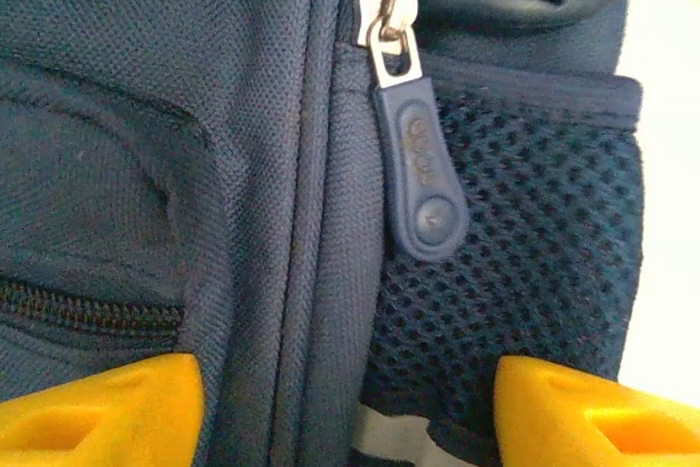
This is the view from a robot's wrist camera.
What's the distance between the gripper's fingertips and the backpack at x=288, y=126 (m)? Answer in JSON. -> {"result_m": 0.05}
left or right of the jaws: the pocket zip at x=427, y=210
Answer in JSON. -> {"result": "right"}
